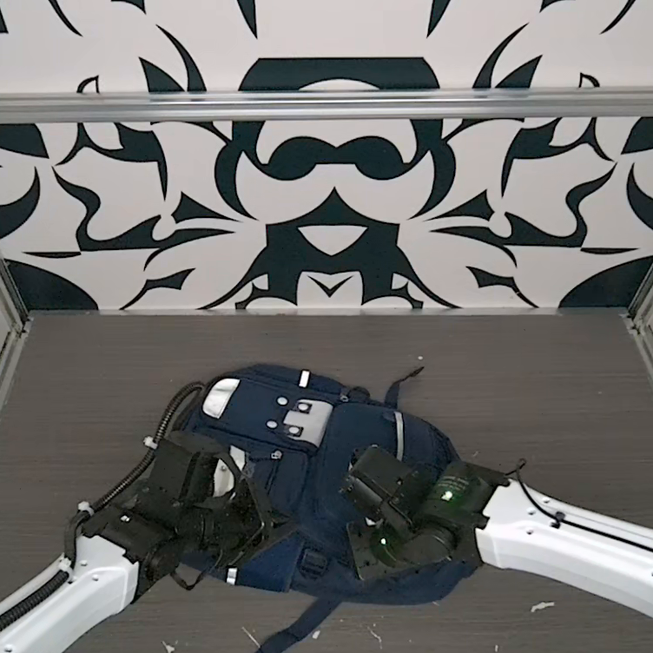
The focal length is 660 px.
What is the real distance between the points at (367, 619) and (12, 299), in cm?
86.7
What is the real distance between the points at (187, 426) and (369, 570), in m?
0.35
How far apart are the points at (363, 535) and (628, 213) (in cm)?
78.6
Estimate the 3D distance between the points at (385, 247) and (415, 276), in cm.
9.3
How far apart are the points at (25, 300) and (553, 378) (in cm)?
99.4
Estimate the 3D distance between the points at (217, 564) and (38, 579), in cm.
26.8
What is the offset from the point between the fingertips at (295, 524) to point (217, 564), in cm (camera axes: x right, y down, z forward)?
-9.1, 3.5, -5.4
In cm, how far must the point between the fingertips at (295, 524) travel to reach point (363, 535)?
11.5
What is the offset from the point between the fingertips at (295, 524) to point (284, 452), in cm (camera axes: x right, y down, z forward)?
-1.7, -8.0, 9.4
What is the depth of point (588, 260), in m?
1.21
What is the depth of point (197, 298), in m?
1.27
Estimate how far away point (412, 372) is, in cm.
113.6
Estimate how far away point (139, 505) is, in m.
0.66
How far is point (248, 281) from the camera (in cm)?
124.2
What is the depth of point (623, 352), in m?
1.23
